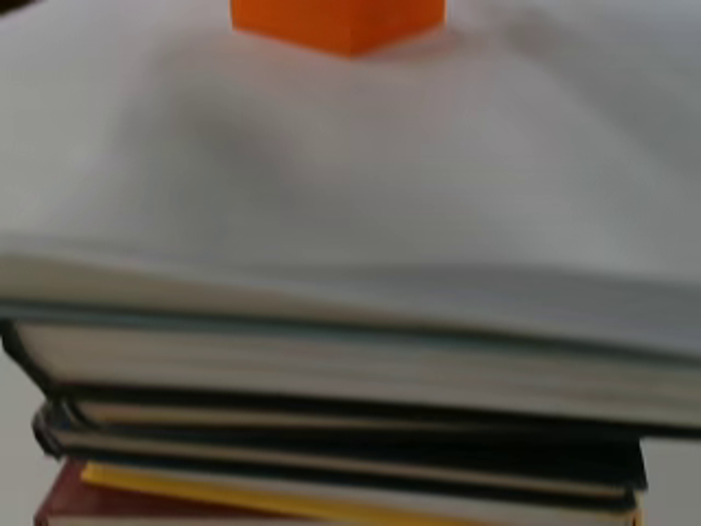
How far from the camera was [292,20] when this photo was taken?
0.515 feet

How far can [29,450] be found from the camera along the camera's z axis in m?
0.277

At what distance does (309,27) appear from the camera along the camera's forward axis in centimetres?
15.5

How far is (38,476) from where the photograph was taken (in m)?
0.266
